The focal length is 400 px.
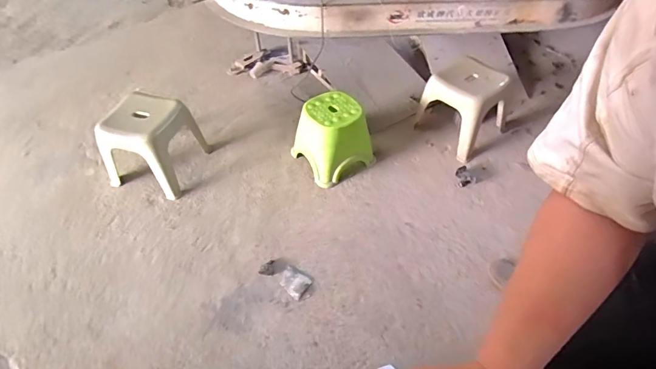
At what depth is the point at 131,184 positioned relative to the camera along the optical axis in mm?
1771

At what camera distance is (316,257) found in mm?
1504

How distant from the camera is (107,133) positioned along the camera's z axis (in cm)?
153.7

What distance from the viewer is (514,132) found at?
195.0cm

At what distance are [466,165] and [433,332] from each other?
0.785 meters

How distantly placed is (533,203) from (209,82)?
5.809 feet

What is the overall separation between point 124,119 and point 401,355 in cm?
134.0

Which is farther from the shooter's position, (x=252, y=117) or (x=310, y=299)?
(x=252, y=117)

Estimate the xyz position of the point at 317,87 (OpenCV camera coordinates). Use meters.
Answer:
(-0.057, -0.520, 2.140)

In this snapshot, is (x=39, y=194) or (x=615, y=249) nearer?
(x=615, y=249)

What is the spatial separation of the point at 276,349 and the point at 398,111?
132.5 cm

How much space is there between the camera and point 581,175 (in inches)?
14.70

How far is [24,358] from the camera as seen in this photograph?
50.25 inches

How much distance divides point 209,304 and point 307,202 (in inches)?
22.12

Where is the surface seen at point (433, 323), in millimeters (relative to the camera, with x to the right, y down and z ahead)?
(350, 458, 1325)

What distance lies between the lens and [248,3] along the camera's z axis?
5.419 feet

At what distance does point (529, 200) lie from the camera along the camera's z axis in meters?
1.648

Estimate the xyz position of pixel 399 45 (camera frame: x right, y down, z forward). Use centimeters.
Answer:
(40.6, -79.3, 228.2)

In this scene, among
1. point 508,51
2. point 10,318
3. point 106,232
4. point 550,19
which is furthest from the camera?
point 508,51

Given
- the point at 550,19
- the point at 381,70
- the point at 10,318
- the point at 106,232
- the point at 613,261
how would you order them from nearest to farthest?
the point at 613,261 → the point at 10,318 → the point at 106,232 → the point at 550,19 → the point at 381,70

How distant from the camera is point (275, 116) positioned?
6.721 feet

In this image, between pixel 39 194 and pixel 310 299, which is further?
pixel 39 194

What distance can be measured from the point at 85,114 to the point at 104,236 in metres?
0.894
